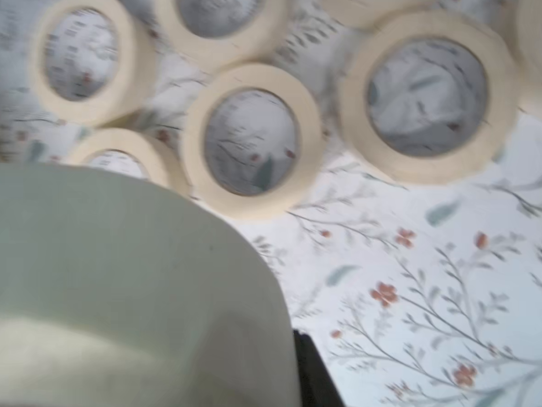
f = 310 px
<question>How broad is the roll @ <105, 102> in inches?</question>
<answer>approx. 4.8 inches</answer>
